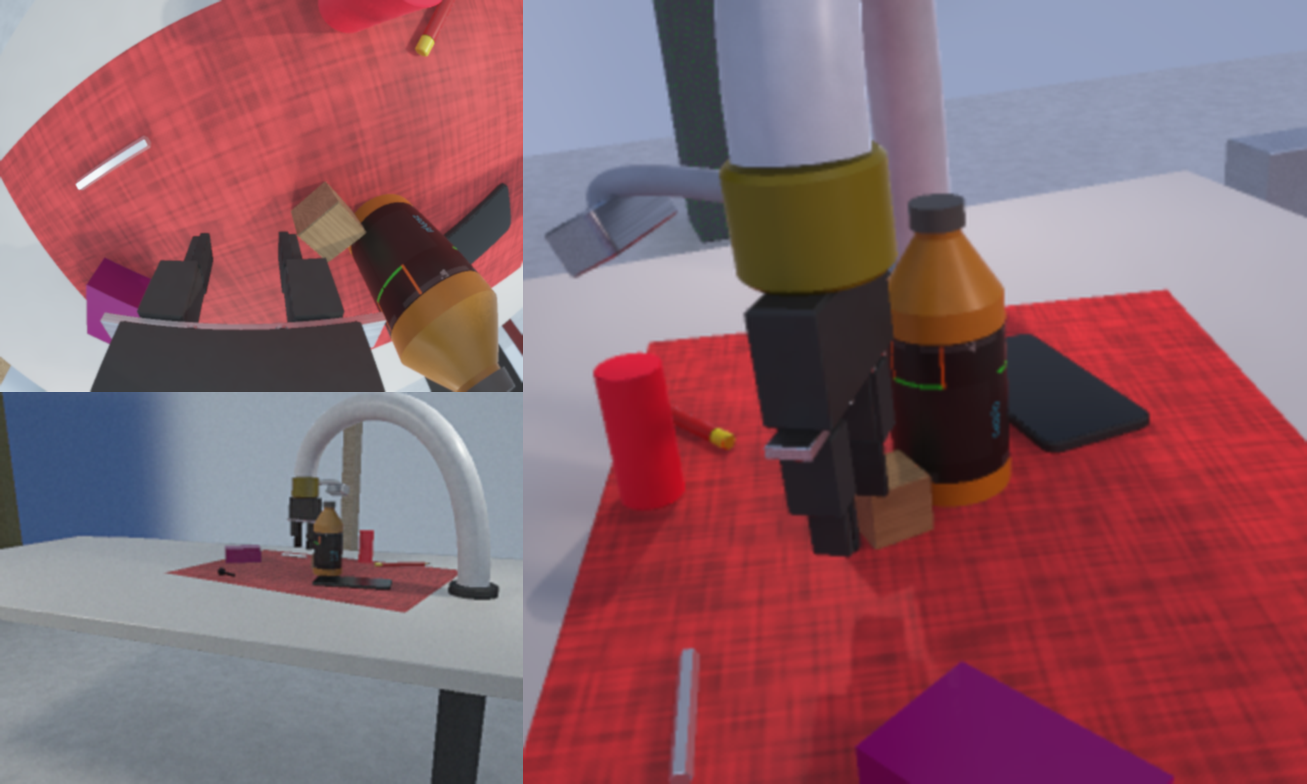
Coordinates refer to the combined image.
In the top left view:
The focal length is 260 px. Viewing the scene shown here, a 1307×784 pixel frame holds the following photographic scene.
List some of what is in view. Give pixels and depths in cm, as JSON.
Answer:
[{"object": "block", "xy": [326, 223], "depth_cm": 16.4}, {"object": "bottle", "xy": [429, 298], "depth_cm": 10.5}, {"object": "phone", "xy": [482, 224], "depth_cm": 20.6}]

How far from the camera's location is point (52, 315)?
10.49 inches

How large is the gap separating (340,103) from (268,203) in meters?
0.09

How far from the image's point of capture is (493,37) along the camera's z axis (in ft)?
0.44

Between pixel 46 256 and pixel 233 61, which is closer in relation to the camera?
pixel 233 61

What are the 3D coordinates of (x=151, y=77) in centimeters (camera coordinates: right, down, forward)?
(-7.4, -8.0, 15.3)

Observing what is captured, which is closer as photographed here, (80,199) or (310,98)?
(310,98)

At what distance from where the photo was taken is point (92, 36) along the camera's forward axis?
0.441 ft

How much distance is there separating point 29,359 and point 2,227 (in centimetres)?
49.0

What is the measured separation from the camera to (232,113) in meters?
0.17

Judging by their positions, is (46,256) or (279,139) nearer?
(279,139)

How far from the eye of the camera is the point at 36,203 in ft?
0.62

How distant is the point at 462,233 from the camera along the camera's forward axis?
20.9 cm

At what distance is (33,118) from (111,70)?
3.68 inches

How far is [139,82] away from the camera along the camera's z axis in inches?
6.04

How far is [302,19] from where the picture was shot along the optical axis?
0.458ft

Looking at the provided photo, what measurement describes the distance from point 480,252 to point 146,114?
36.4 cm

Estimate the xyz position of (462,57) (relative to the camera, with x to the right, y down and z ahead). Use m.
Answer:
(0.164, -0.113, 0.145)
